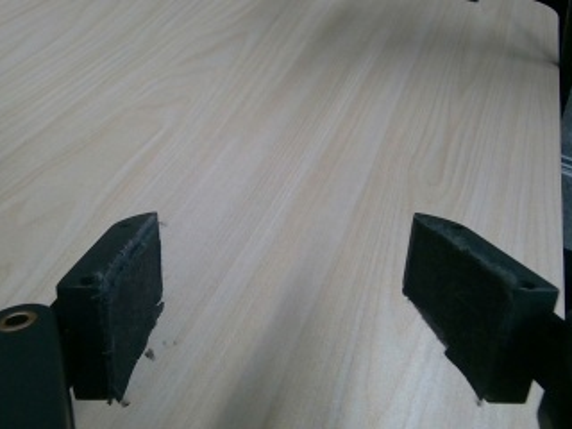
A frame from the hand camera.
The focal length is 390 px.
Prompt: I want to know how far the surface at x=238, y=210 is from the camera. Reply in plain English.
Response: Depth: 20.1 centimeters.

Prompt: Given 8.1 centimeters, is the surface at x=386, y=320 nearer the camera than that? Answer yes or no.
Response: no

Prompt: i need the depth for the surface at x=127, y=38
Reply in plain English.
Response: Estimated at 28.4 centimeters.

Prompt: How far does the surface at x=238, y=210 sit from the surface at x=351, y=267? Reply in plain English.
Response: Looks like 6.3 centimeters.

